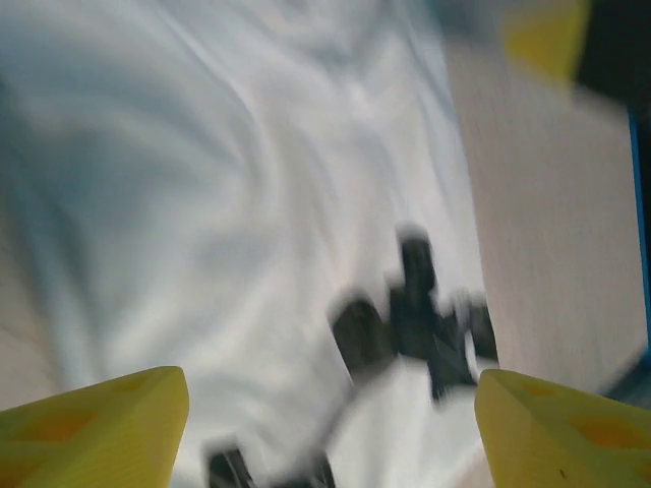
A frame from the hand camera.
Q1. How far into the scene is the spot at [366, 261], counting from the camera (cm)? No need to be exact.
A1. Roughly 23 centimetres from the viewpoint.

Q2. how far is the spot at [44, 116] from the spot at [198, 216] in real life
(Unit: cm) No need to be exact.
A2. I'd say 7 centimetres.

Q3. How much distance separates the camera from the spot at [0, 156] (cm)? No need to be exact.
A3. Close to 13 centimetres.

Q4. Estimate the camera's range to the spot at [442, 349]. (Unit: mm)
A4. Close to 258 millimetres.

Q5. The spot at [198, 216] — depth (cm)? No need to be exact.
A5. 18 centimetres.

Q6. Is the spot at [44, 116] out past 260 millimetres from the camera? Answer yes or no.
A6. no

